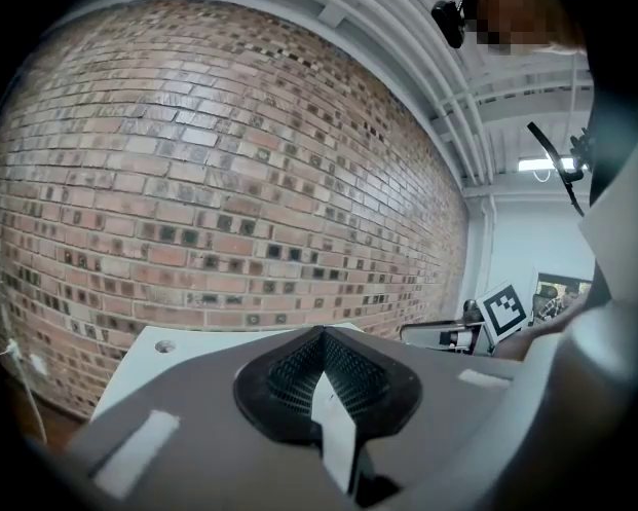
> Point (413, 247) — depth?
It's 98.0 centimetres away.
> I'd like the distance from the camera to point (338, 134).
It's roughly 57.7 centimetres from the lens.
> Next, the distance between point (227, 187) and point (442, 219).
About 175.7 centimetres, straight-line.
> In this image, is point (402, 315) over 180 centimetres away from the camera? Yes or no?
no
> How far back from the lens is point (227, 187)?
The depth is 40.2 centimetres.
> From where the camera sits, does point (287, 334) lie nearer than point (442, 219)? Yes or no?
yes
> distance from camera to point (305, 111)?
It's 48.8 centimetres away.
